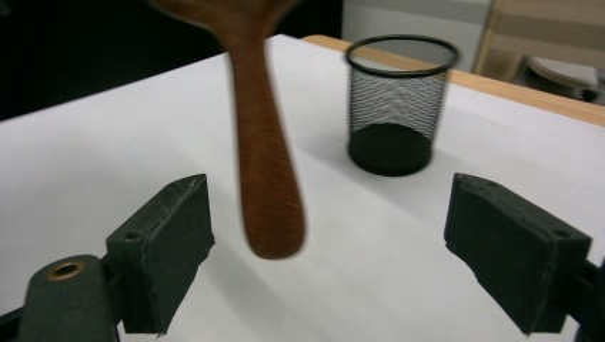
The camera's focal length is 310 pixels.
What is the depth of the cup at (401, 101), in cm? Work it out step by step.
Real span ≈ 12.4 cm
Edges: (401, 36), (401, 174)
Span in pixels = 174 − 36 = 138 px
Distance from the camera = focal length × real span / span in pixels = 310 × 12.4 / 138 = 27.9 cm
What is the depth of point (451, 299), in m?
0.191
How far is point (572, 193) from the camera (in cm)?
25.1
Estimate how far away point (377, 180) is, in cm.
28.0
